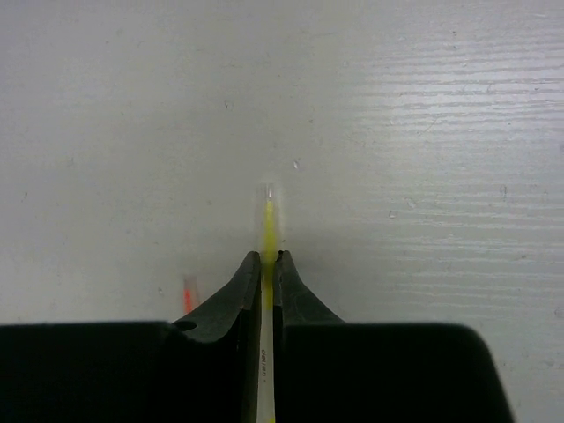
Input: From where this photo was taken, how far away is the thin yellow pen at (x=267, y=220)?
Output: 151mm
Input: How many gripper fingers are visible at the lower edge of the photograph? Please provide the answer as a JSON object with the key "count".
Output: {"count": 2}
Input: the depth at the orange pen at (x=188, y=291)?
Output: 161mm
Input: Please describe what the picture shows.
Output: The picture shows a black gripper around a slender yellow, pen-like object above a pale, marked surface, with a reddish object partly visible to its left.
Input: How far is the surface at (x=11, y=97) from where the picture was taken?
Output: 179mm
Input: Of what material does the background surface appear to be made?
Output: The surface appears to be made of wood with a pale painted or laminated finish.
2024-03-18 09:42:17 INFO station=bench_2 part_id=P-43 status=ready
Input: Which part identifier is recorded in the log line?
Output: The recorded part identifier is P-43.
